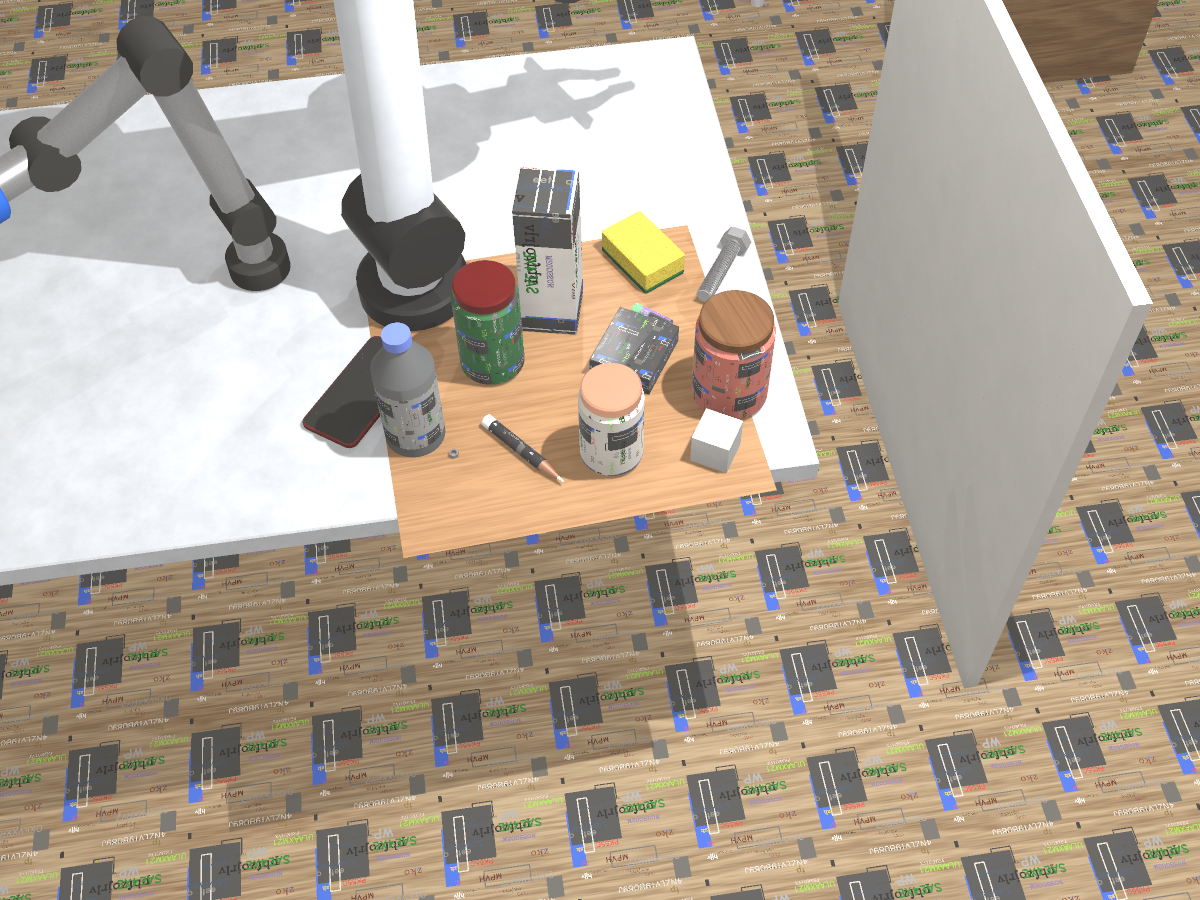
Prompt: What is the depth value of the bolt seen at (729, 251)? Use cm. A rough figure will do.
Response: 171 cm

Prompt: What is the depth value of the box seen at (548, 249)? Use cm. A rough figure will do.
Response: 155 cm

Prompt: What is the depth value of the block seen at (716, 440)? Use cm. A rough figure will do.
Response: 152 cm

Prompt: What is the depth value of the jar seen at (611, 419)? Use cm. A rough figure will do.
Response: 147 cm

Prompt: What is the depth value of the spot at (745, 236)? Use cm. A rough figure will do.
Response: 172 cm

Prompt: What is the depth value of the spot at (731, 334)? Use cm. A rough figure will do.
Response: 149 cm

